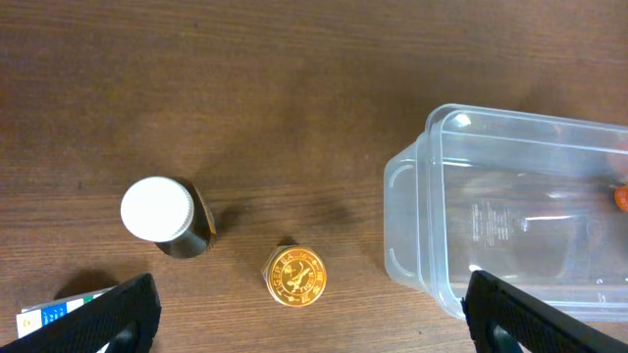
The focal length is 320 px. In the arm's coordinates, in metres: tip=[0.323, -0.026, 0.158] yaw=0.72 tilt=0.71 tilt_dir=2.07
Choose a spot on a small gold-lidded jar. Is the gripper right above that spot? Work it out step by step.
Small gold-lidded jar: at (292, 273)
Going straight down, the gripper lands at: (278, 270)
Offset right in the picture ≈ 0.010 m
Offset up in the picture ≈ -0.002 m
Picture right, in the arm's axes = (cos(yaw), sin(yaw)) = (cos(0.72), sin(0.72)) = (0.752, 0.659)
Picture up, in the arm's axes = (-sin(yaw), cos(yaw)) = (-0.659, 0.752)
Move = offset right * picture right + offset up * picture up = 0.010 * (0.752, 0.659) + (-0.002) * (-0.659, 0.752) = (0.009, 0.005) m
New position = tip + move = (0.323, -0.026) + (0.009, 0.005) = (0.332, -0.021) m
Distance to move = sqrt(0.009^2 + 0.005^2) = 0.010 m
Lined up (within 0.02 m)? 0.010 < 0.02, so yes
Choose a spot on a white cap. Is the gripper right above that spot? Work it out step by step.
White cap: at (158, 204)
Going straight down, the gripper lands at: (278, 270)
Offset right in the picture ≈ -0.061 m
Offset up in the picture ≈ 0.032 m
Picture right, in the arm's axes = (cos(yaw), sin(yaw)) = (cos(0.72), sin(0.72)) = (0.752, 0.659)
Picture up, in the arm's axes = (-sin(yaw), cos(yaw)) = (-0.659, 0.752)
Move = offset right * picture right + offset up * picture up = -0.061 * (0.752, 0.659) + 0.032 * (-0.659, 0.752) = (-0.067, -0.016) m
New position = tip + move = (0.323, -0.026) + (-0.067, -0.016) = (0.256, -0.042) m
Distance to move = sqrt((-0.067)^2 + (-0.016)^2) = 0.069 m
Lined up (within 0.02 m)? 0.069 >= 0.02, so no
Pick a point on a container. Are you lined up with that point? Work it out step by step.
Container: at (502, 181)
Going straight down, the gripper lands at: (278, 270)
Offset right in the picture ≈ 0.228 m
Offset up in the picture ≈ 0.082 m
Picture right, in the arm's axes = (cos(yaw), sin(yaw)) = (cos(0.72), sin(0.72)) = (0.752, 0.659)
Picture up, in the arm's axes = (-sin(yaw), cos(yaw)) = (-0.659, 0.752)
Move = offset right * picture right + offset up * picture up = 0.228 * (0.752, 0.659) + 0.082 * (-0.659, 0.752) = (0.117, 0.212) m
New position = tip + move = (0.323, -0.026) + (0.117, 0.212) = (0.440, 0.186) m
Distance to move = sqrt(0.117^2 + 0.212^2) = 0.242 m
Lined up (within 0.02 m)? 0.242 >= 0.02, so no
